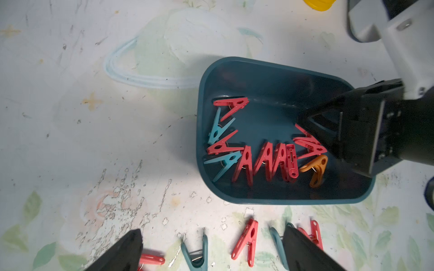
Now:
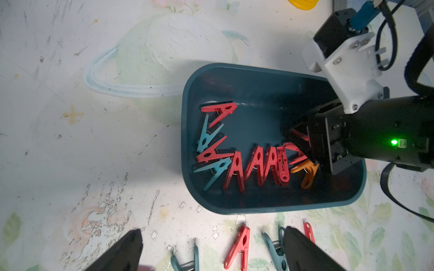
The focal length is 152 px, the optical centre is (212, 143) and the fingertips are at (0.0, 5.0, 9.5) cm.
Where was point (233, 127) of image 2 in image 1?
[243, 122]
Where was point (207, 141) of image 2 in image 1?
[218, 134]
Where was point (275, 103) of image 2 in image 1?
[286, 101]
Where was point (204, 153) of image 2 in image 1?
[215, 145]
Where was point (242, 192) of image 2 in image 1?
[250, 186]
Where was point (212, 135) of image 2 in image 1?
[223, 129]
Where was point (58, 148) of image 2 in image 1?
[77, 132]
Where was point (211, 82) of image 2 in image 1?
[225, 76]
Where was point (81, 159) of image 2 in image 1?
[99, 144]
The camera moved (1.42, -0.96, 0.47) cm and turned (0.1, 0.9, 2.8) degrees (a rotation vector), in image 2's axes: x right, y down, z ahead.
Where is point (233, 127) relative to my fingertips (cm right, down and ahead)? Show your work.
In image 1: (243, 122)
Lens distortion: small
Without the rotation = (243, 122) rotated by (-0.1, -0.9, -2.8) degrees = (239, 121)
Shift in x = 239 - 233 = 6 px, too small to triangulate
Depth by eye ≈ 24.1 cm
Right of the camera ≈ 3.2 cm
Down from the camera ≈ -2.3 cm
Offset = (right, down, depth) - fingertips = (3.2, -2.3, 24.1) - (0.0, 5.0, 9.5) = (3.2, -7.3, 14.6) cm
Between the fingers? no
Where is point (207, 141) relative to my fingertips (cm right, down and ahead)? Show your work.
In image 1: (218, 134)
Lens distortion: small
Without the rotation = (218, 134) rotated by (-0.1, -0.9, -2.8) degrees = (215, 134)
Shift in x = 215 - 207 = 8 px, too small to triangulate
Depth by eye ≈ 22.1 cm
Right of the camera = (x - centre x) * depth / focal length = (207 - 212) * 22.1 / 152 = -0.7 cm
Down from the camera = (y - centre y) * depth / focal length = (141 - 143) * 22.1 / 152 = -0.3 cm
Offset = (right, down, depth) - fingertips = (-0.7, -0.3, 22.1) - (0.0, 5.0, 9.5) = (-0.7, -5.3, 12.6) cm
Between the fingers? no
